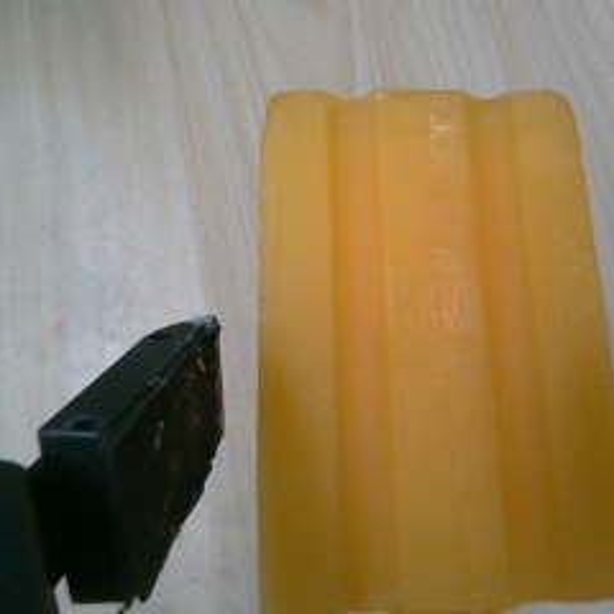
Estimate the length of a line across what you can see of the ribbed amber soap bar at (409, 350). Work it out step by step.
Actual size: about 7.0 cm
Endpoints: (261, 353), (607, 348)
Size in the image = sqrt((607 - 261)^2 + (353 - 348)^2) = 346 px
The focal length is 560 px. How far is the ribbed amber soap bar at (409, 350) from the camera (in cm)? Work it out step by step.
Distance from the camera = focal length * actual size / size in the image = 560 * 7.0 / 346 = 11.3 cm
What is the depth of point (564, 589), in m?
0.102
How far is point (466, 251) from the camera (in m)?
0.116
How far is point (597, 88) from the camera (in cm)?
22.8
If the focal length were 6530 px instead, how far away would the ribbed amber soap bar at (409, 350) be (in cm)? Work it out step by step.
Distance from the camera = focal length * actual size / size in the image = 6530 * 7.0 / 346 = 132.1 cm
